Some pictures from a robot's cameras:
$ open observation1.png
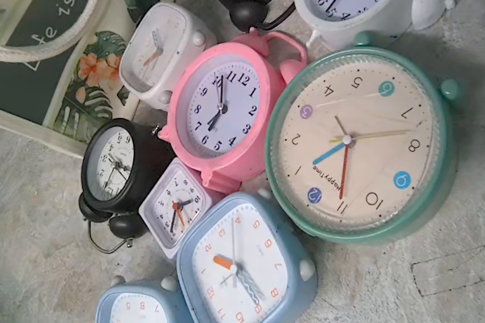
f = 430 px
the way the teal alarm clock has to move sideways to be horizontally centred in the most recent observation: left.
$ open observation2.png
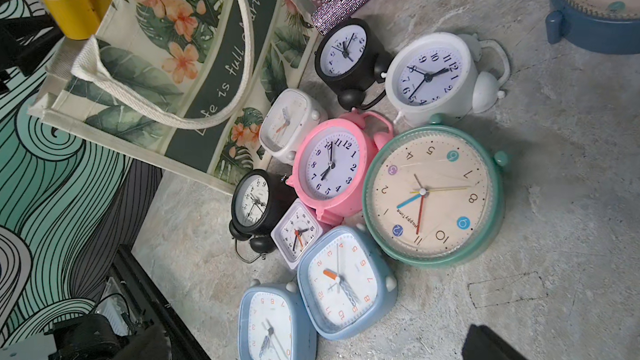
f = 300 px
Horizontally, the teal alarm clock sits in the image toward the right.
